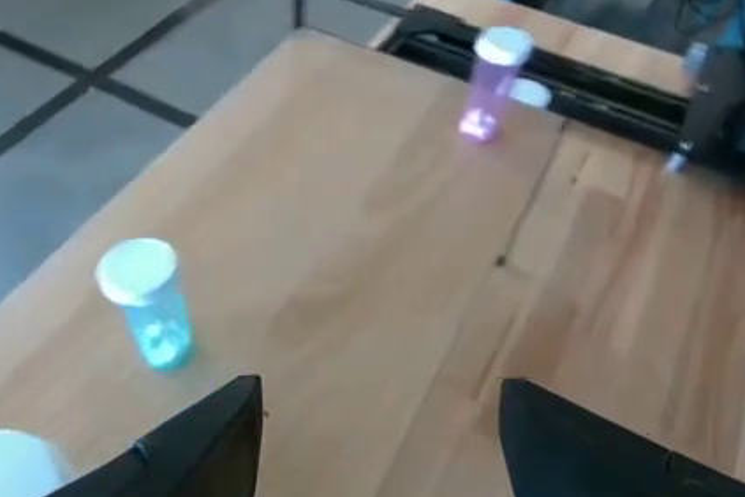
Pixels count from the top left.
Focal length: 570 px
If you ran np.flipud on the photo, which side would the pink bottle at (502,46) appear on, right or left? right
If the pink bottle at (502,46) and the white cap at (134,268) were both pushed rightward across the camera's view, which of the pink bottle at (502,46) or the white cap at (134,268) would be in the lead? the pink bottle
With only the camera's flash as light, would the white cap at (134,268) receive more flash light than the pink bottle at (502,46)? yes
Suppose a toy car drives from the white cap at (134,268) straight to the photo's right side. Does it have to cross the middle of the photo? yes
